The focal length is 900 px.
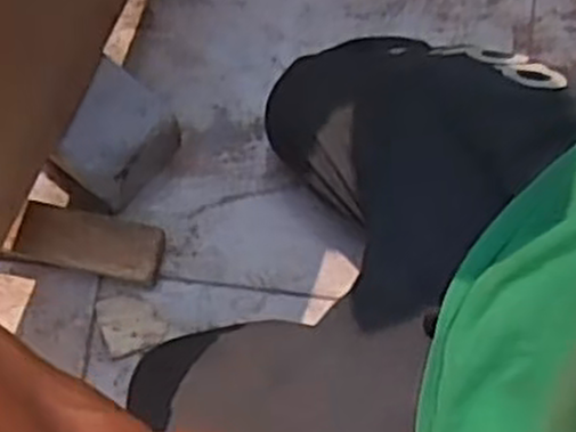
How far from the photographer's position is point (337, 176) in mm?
767

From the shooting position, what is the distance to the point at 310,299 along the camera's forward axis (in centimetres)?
86.7

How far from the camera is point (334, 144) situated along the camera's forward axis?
2.478 feet

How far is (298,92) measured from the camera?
779 mm

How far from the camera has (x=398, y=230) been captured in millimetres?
696

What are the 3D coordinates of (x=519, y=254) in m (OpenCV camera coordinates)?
(0.153, 0.026, 0.597)

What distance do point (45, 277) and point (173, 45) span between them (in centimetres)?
26.6

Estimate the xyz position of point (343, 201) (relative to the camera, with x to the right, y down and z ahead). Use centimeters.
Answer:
(4.9, -1.3, 78.5)

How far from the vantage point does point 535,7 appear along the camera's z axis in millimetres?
942

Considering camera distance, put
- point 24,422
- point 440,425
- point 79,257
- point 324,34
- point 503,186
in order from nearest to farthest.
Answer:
point 24,422
point 440,425
point 503,186
point 79,257
point 324,34

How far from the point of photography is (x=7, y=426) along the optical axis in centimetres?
27.5

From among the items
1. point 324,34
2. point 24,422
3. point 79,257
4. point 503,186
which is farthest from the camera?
point 324,34

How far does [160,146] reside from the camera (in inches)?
35.21

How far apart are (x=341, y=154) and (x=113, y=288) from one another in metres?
0.276

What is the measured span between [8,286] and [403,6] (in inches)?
19.34

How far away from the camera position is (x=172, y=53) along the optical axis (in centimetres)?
90.6

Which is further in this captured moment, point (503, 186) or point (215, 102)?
point (215, 102)

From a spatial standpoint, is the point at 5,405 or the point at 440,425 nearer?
the point at 5,405

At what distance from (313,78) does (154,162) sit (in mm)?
204

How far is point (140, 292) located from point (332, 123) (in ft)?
0.875

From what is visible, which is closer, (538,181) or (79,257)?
(538,181)

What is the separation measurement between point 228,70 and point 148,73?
0.265ft

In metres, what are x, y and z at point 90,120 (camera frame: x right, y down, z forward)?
(-0.175, -0.085, 0.791)
